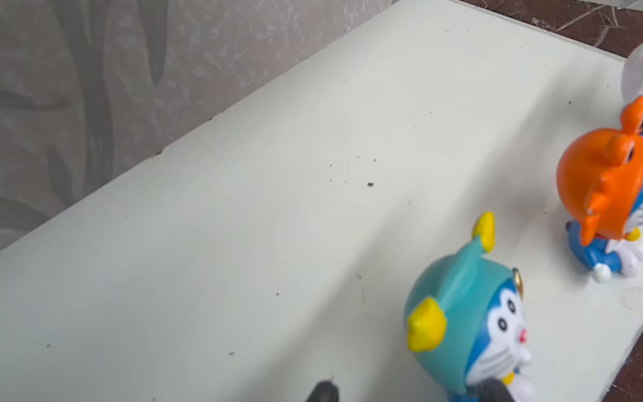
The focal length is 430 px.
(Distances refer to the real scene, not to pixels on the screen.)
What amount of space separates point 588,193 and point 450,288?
0.05m

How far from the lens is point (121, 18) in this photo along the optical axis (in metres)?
0.38

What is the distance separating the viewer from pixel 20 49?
34.9 cm

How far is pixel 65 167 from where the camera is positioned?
0.40 meters

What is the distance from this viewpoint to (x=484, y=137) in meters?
0.17

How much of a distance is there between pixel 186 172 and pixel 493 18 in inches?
6.91

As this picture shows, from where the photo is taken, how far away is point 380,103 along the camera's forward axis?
0.20m

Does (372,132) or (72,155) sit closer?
(372,132)

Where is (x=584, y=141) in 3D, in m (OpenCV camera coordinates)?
(0.073, -0.015, 0.107)

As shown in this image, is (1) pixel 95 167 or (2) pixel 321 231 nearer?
(2) pixel 321 231

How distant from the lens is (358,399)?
0.417 ft

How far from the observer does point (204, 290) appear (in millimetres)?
166

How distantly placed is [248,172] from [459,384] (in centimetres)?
13.0

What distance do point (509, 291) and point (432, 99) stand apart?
0.400ft

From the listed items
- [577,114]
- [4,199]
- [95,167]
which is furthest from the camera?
[95,167]

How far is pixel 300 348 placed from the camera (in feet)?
0.46

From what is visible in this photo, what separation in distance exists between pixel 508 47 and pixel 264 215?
0.471 ft

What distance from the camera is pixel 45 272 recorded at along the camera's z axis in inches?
7.57

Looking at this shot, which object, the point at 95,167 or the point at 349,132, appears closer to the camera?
the point at 349,132

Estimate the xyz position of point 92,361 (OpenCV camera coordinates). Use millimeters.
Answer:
(-70, 46, 162)

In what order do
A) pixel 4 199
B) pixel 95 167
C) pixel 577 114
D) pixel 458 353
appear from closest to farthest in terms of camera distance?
pixel 458 353 → pixel 577 114 → pixel 4 199 → pixel 95 167

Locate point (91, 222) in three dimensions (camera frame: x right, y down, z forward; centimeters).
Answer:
(-9.1, 0.7, 20.3)

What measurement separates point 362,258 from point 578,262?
7.2 cm
